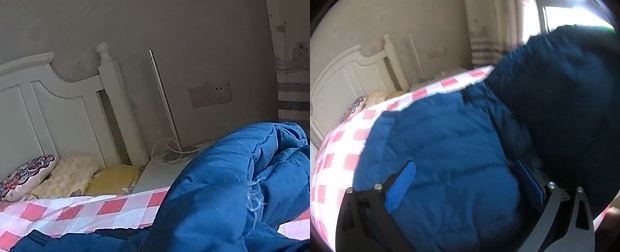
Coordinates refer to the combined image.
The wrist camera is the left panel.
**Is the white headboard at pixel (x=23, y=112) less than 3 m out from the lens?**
yes

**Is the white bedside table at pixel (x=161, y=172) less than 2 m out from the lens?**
yes

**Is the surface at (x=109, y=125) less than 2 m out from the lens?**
yes

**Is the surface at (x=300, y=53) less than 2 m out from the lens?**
yes

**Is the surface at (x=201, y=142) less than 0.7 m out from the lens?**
no

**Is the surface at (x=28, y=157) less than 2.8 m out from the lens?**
yes

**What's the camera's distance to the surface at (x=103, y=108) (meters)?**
1.31 m

